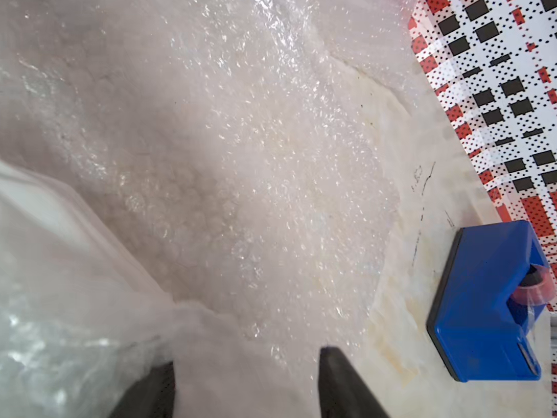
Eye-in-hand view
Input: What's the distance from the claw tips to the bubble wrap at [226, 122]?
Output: 0.151 metres
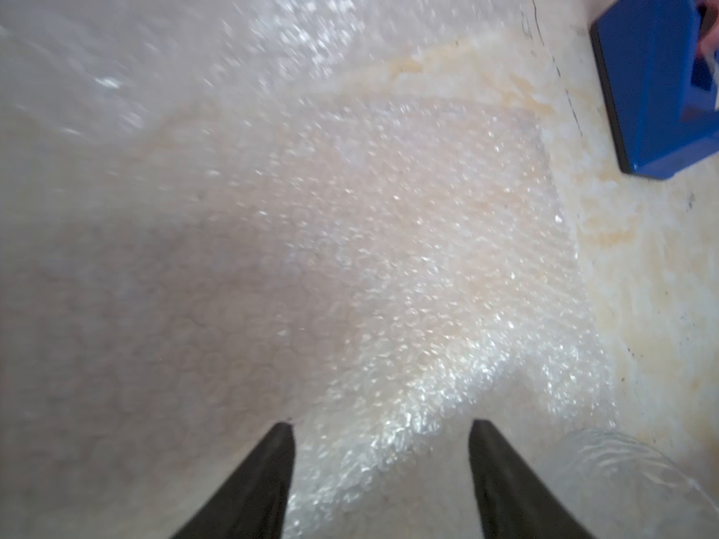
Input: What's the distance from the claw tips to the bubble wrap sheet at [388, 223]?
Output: 0.104 metres
